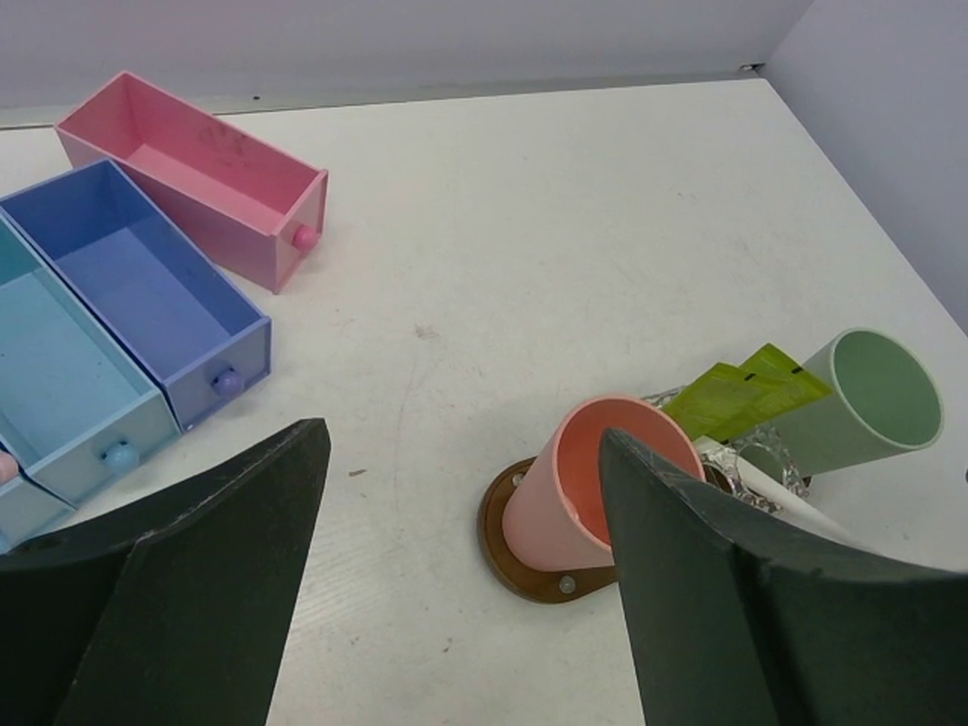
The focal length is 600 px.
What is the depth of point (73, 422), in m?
0.380
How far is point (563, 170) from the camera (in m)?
0.621
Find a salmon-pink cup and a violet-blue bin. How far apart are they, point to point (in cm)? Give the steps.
Salmon-pink cup: pixel (555, 528), depth ≈ 30.7 cm
Violet-blue bin: pixel (176, 313), depth ≈ 43.2 cm
Difference in the image plane ≈ 28.9 cm
Depth difference = 43.2 - 30.7 = 12.5 cm
Distance = √(difference in the image plane² + depth difference²) = √(28.9² + 12.5²) = 31.5 cm
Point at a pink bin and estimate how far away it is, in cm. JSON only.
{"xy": [247, 203], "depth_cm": 48.4}
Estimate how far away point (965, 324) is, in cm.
70.5
